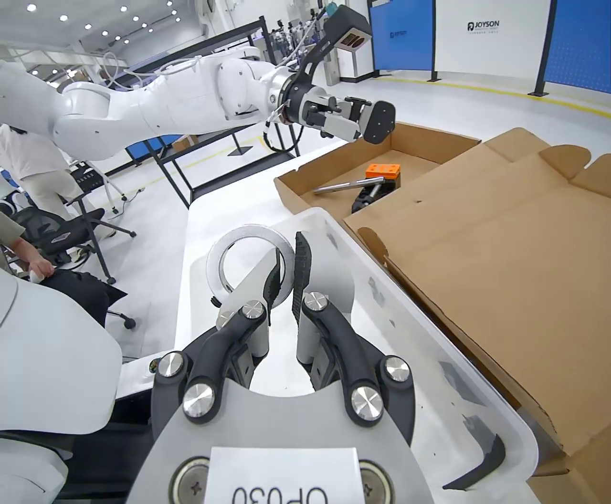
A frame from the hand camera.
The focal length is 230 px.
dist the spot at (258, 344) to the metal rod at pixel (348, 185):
0.438 metres.
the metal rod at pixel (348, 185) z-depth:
0.473 metres.
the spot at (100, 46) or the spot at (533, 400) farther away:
The spot at (100, 46).
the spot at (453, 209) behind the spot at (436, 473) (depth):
0.139 metres.
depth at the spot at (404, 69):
3.107 metres.
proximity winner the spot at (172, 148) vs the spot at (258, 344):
The spot at (258, 344).
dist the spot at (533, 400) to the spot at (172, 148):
2.600 metres.
